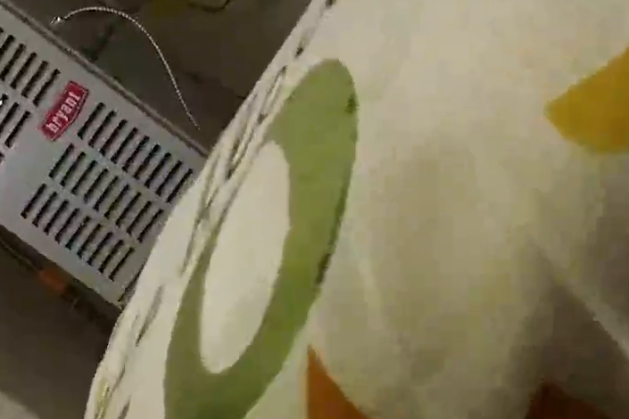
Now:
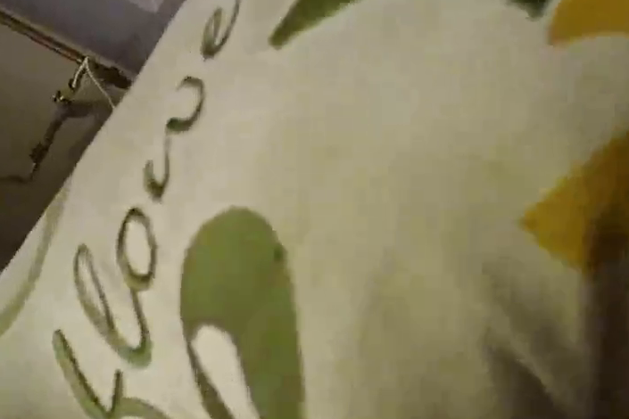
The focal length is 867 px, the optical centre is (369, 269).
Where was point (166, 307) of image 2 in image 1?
moved
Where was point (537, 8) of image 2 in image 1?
moved
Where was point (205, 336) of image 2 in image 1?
moved
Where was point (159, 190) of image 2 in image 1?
moved
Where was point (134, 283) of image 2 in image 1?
moved
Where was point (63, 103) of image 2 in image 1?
out of view
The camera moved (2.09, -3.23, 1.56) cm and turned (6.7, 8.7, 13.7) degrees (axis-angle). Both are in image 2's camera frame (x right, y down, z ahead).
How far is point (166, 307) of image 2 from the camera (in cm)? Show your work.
Same point in image 1: it moved, so can't triangulate
Depth ≈ 12.1 cm
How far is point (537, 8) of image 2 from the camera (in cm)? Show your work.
Same point in image 1: it moved, so can't triangulate
Depth ≈ 8.9 cm
